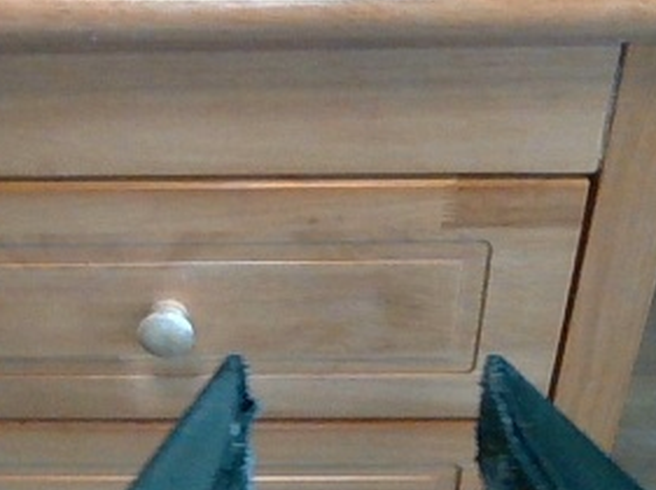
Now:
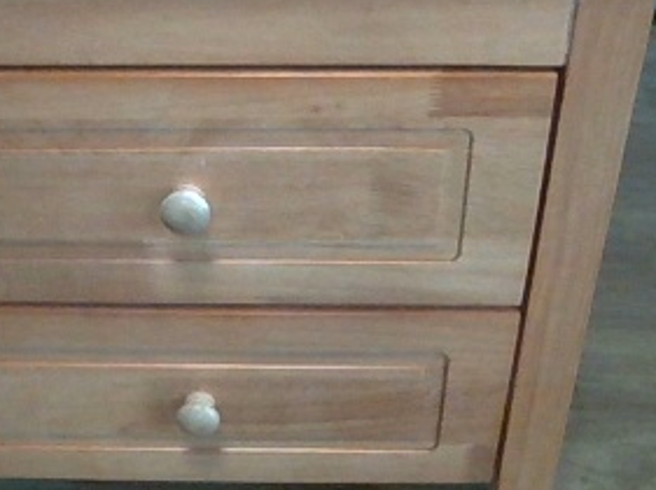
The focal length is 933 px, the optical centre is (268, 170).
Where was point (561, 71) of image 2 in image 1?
[594, 178]
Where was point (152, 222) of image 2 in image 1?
[130, 339]
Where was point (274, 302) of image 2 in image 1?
[268, 416]
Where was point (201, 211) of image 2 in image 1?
[184, 332]
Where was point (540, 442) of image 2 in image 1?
out of view
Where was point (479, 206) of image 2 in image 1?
[498, 318]
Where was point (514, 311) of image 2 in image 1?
hidden
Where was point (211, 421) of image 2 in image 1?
out of view
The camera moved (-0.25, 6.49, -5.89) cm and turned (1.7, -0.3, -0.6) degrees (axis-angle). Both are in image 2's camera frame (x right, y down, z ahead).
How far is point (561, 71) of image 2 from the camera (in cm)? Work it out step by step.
In image 1: (594, 178)
Lens distortion: small
With the camera's turn undone = (594, 178) rotated by (-1.7, 0.3, 0.6) degrees = (599, 209)
Shift in y = 209 − 71 = 138 px
Pixels from centre = 209 − 170 = 39 px
Depth = (focal length × move down − pixels from centre × move ahead) ÷ shift = (933 × 6.49 − 39 × (-5.89)) ÷ 138 = (6055.17 − (-229.71)) ÷ 138 = 6284.88 ÷ 138 = 45.5 cm
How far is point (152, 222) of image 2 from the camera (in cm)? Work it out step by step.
In image 1: (130, 339)
Lens distortion: small
With the camera's turn undone = (130, 339) rotated by (-1.7, 0.3, 0.6) degrees = (132, 366)
Shift in y = 366 − 222 = 144 px
Pixels from centre = 366 − 170 = 196 px
Depth = (focal length × move down − pixels from centre × move ahead) ÷ shift = (933 × 6.49 − 196 × (-5.89)) ÷ 144 = (6055.17 − (-1154.44)) ÷ 144 = 7209.61 ÷ 144 = 50.1 cm
